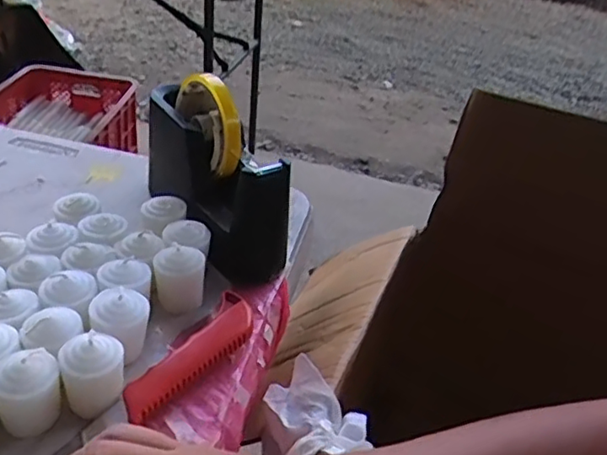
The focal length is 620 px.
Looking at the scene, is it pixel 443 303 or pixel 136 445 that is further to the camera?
pixel 443 303

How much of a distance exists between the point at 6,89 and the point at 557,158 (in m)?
1.770

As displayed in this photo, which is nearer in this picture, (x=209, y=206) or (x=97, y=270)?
(x=97, y=270)

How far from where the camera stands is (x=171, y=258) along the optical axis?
1.508ft

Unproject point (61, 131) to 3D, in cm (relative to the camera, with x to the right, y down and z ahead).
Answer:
(-75.9, -30.0, 194.0)

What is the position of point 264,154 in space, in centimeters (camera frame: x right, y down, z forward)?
(-15.4, -28.6, 243.7)

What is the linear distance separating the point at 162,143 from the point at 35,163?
16.6 centimetres

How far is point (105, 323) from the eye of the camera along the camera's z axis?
0.404m

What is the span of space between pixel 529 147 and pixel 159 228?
0.410 meters

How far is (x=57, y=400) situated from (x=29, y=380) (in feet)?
0.075

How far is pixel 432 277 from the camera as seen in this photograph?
772 mm

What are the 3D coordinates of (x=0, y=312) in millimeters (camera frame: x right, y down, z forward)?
(-198, 55, 405)

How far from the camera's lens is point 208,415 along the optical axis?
0.401 metres

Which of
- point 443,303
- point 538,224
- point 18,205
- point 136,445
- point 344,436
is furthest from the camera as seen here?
point 443,303

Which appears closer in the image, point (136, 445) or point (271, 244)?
point (136, 445)

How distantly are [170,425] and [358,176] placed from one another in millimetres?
2034

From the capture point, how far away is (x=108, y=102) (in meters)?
2.073

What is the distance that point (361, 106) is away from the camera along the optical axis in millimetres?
2929

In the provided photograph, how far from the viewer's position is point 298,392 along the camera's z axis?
1.530ft

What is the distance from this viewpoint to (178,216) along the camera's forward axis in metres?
0.513

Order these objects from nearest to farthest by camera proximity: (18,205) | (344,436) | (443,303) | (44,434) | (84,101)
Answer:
1. (44,434)
2. (344,436)
3. (18,205)
4. (443,303)
5. (84,101)

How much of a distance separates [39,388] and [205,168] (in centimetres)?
22.8

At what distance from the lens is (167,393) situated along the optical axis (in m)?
0.399
